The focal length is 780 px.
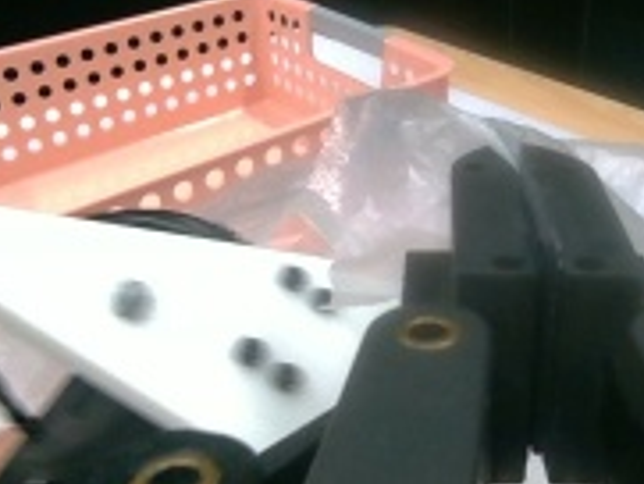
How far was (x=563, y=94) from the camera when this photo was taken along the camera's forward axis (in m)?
0.577

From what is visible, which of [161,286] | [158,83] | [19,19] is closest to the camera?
[161,286]

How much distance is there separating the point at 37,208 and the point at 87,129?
0.213 ft

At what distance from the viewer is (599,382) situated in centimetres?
7.7

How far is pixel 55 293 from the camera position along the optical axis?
0.395 feet

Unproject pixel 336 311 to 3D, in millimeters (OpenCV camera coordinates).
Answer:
(3, 13, 150)

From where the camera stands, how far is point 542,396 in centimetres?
8.1

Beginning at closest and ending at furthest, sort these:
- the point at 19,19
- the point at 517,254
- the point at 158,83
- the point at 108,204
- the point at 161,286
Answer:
the point at 517,254
the point at 161,286
the point at 108,204
the point at 158,83
the point at 19,19

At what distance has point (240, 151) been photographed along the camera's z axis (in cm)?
35.0

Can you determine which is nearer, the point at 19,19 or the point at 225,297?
the point at 225,297

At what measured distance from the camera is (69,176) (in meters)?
0.507

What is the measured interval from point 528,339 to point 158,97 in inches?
19.09

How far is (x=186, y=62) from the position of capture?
21.15 inches

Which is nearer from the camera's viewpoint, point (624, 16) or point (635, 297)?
point (635, 297)

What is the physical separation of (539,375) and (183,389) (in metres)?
0.061

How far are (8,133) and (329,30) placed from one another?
0.200 m

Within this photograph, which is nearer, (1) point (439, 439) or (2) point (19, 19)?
(1) point (439, 439)

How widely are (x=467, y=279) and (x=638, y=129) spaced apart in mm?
491

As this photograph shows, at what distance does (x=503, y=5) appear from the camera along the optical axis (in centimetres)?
151.6

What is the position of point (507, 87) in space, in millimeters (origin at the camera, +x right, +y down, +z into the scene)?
(147, -123, 595)

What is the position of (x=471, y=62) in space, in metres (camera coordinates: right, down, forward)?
(0.128, -0.153, 0.643)

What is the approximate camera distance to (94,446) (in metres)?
0.133
